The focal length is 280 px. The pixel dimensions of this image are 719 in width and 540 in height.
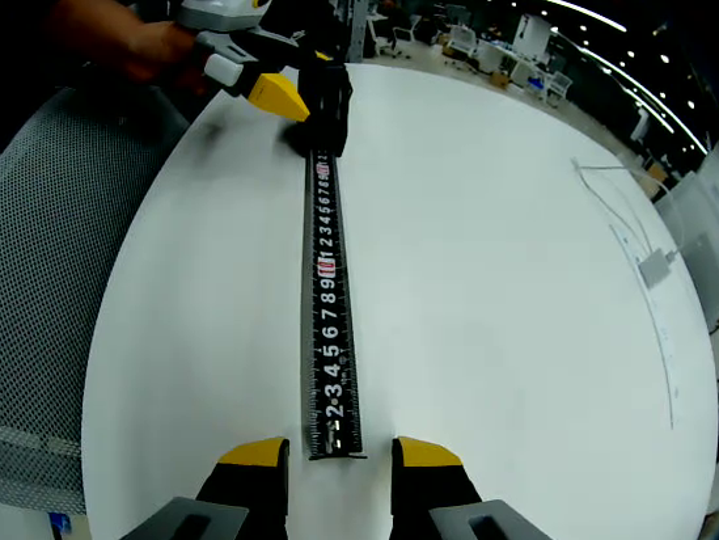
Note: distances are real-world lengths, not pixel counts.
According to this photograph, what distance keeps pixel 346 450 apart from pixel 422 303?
95 mm

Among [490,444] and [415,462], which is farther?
[490,444]

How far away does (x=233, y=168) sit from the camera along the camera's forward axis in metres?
0.219

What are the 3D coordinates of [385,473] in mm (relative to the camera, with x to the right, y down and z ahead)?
(15, 98, 109)

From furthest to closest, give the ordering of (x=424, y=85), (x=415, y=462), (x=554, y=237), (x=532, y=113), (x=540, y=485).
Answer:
(x=532, y=113) > (x=424, y=85) > (x=554, y=237) > (x=540, y=485) > (x=415, y=462)

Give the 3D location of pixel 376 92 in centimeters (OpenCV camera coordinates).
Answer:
(2.9, -26.1, 34.7)

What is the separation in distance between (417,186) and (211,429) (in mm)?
227

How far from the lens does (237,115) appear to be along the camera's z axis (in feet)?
0.920

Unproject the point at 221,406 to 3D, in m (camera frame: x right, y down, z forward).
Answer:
(-0.070, 0.068, 0.116)

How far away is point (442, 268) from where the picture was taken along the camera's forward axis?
0.181m

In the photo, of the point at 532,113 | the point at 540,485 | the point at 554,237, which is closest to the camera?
the point at 540,485

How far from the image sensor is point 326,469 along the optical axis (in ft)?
0.350

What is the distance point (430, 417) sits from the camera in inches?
5.01

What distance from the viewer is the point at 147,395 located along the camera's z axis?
0.361 ft

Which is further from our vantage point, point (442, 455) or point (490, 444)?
point (490, 444)

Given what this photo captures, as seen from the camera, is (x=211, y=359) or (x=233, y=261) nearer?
(x=211, y=359)

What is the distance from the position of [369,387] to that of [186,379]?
0.328ft

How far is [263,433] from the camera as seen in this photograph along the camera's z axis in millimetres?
113

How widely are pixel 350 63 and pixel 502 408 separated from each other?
1.934 ft

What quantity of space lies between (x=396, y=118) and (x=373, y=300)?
0.247 meters

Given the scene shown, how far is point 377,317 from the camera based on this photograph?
15.5 centimetres

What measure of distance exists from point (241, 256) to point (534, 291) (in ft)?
0.699

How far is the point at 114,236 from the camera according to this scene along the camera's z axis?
17.9 cm
